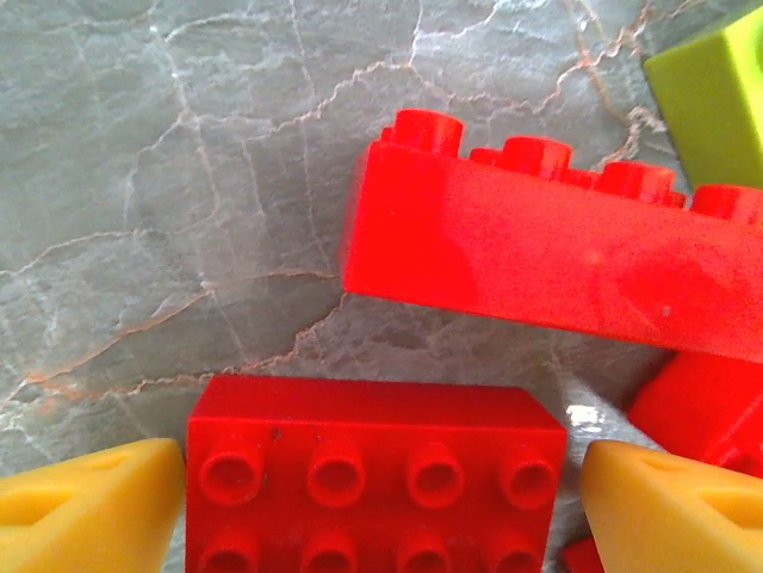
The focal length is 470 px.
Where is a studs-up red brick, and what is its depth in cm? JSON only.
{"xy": [378, 454], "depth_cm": 7.7}
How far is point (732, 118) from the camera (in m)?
0.077
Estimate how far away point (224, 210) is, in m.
0.086
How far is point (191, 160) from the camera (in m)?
0.084
